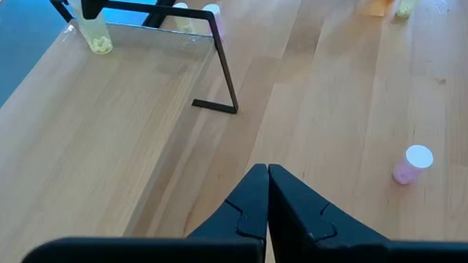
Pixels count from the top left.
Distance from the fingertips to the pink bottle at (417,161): 27 cm.
